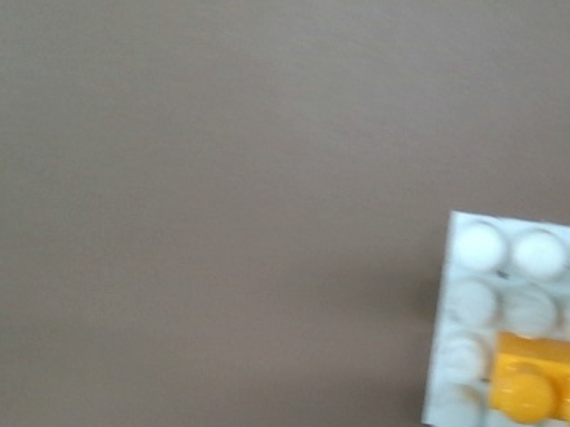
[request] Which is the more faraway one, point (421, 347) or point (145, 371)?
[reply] Point (145, 371)
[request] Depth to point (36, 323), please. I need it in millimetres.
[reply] 415 millimeters
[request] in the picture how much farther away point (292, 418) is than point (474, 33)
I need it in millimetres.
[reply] 54 millimeters
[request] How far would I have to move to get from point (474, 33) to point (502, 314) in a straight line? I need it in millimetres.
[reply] 152 millimeters
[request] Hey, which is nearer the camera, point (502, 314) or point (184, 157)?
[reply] Point (502, 314)
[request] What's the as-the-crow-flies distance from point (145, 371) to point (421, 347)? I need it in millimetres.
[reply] 179 millimeters
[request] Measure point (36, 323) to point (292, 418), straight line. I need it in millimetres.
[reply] 181 millimeters
